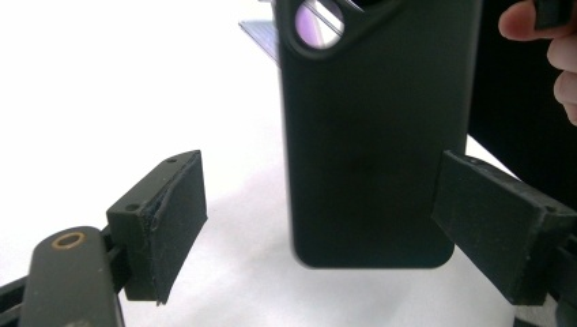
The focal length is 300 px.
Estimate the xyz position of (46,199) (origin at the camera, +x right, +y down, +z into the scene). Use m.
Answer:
(-0.127, 0.019, 0.154)

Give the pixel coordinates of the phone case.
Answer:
(374,136)

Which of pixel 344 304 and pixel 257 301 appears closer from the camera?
pixel 257 301

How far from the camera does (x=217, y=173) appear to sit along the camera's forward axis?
21.0 centimetres

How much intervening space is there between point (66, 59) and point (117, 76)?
0.035 metres

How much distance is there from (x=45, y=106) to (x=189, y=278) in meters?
0.143

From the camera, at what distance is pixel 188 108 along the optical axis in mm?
237

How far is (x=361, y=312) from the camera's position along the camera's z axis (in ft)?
0.627

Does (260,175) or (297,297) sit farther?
(260,175)

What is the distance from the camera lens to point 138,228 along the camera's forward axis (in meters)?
0.063

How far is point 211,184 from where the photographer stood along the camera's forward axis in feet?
0.663

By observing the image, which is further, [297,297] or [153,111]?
[153,111]

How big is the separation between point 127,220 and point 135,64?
222 millimetres

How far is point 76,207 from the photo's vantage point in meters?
0.158

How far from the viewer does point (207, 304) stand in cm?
15.6

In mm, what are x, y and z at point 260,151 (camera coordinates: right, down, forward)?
(-23, -10, 241)

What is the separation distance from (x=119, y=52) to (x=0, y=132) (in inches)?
4.31

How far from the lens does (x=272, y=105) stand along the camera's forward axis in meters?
0.284
